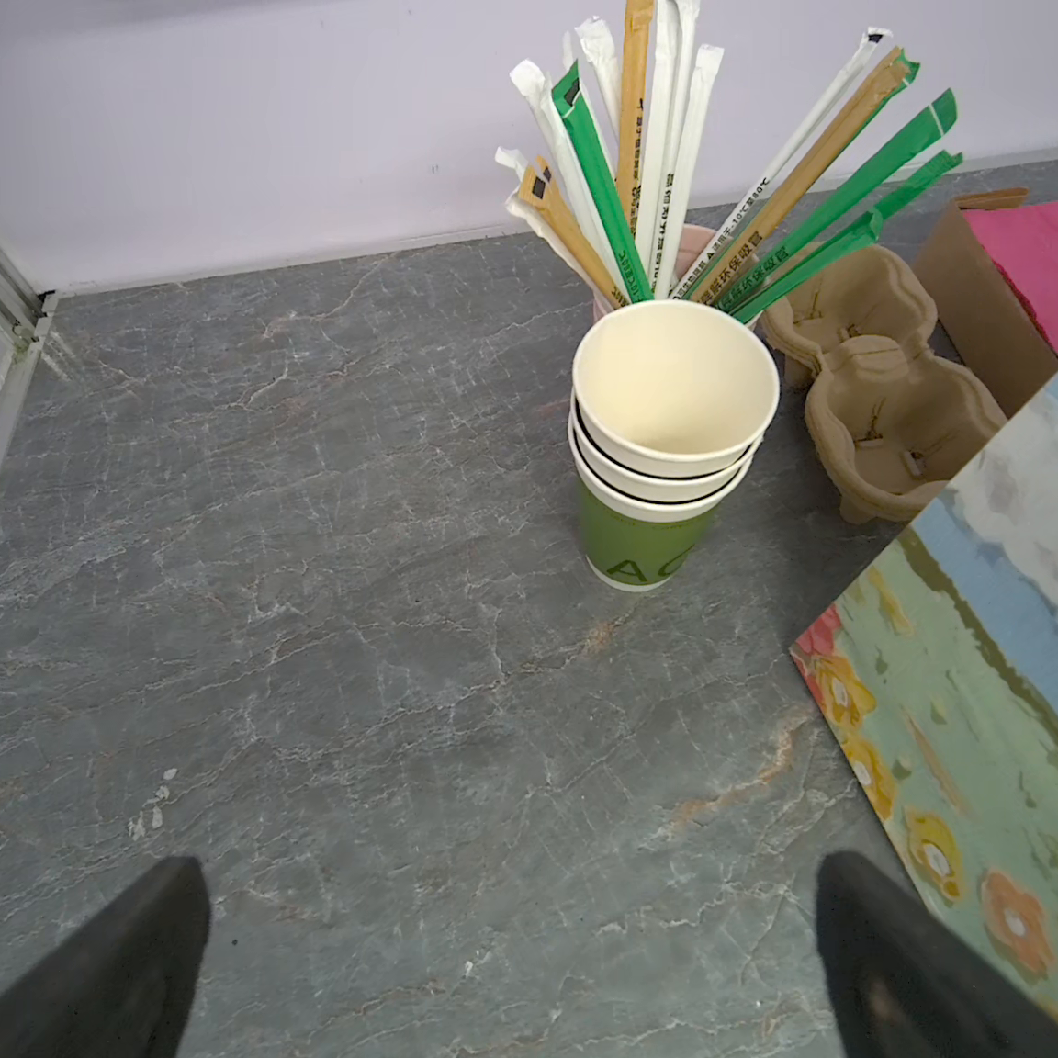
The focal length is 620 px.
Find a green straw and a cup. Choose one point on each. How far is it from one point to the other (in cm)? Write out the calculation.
Green straw: pixel (574, 108), depth ≈ 23.6 cm
Cup: pixel (642, 537), depth ≈ 31.0 cm
Offset in the image plane ≈ 15.8 cm
Depth offset = 31.0 - 23.6 = 7.4 cm
Distance = √(offset in the image plane² + depth offset²) = √(15.8² + 7.4²) = 17.4 cm
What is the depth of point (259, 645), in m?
0.384
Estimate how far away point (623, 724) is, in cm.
34.6
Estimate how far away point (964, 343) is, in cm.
44.4
